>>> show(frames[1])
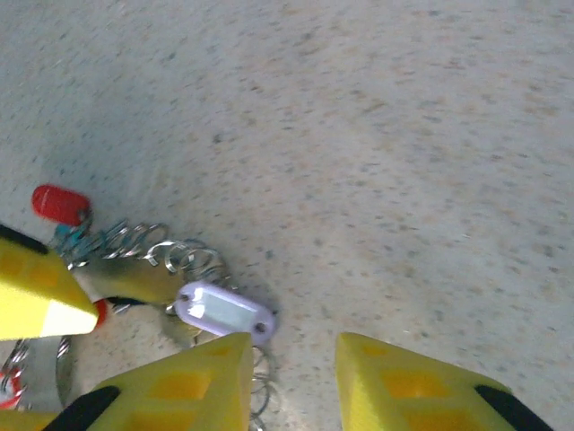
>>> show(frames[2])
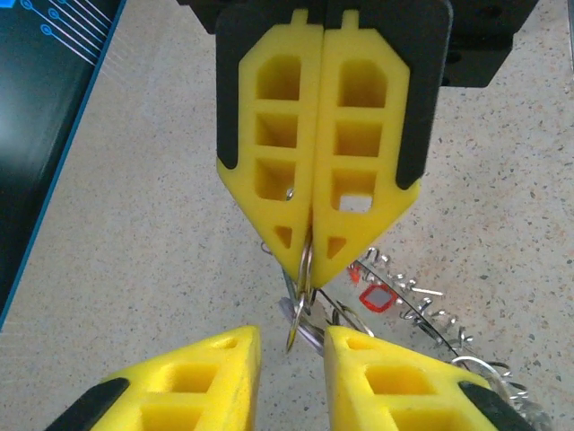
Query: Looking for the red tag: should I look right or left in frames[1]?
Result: Left.
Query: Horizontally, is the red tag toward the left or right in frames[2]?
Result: Right.
